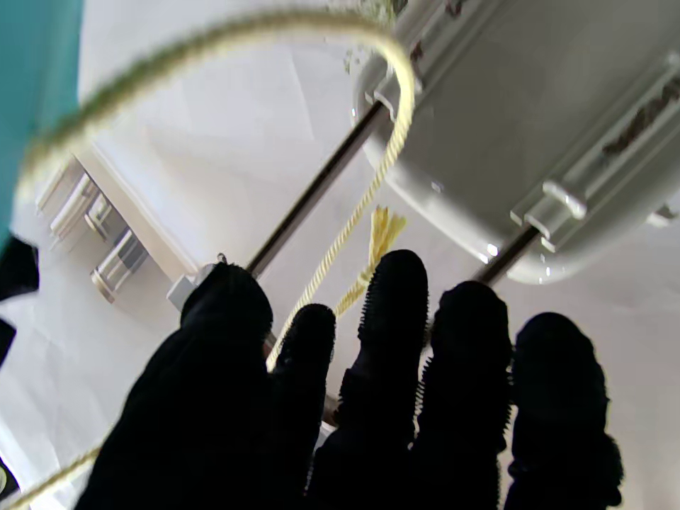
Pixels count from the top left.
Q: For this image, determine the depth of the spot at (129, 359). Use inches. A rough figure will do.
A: 21
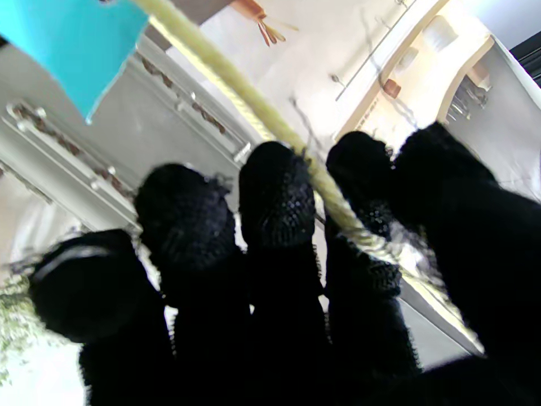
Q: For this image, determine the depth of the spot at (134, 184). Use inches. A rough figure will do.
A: 11
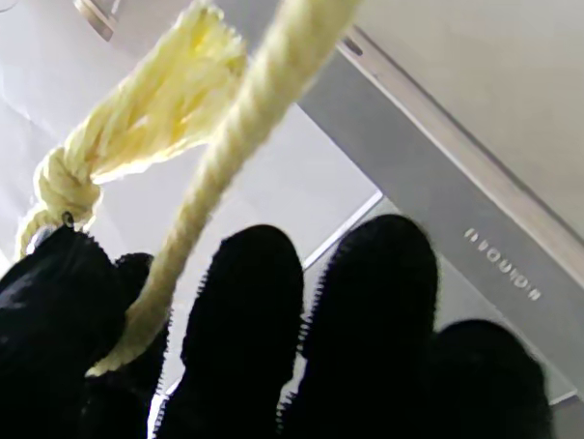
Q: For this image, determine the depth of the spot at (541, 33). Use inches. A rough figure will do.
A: 13
